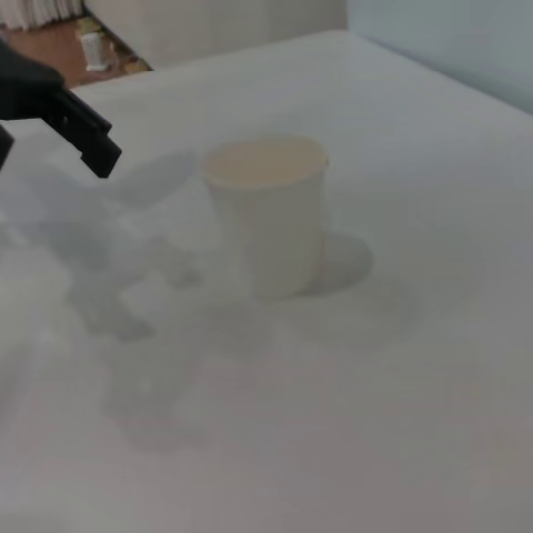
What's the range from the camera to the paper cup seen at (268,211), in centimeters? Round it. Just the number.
36
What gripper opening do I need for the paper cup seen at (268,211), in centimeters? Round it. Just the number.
6
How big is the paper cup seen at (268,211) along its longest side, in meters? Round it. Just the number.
0.10
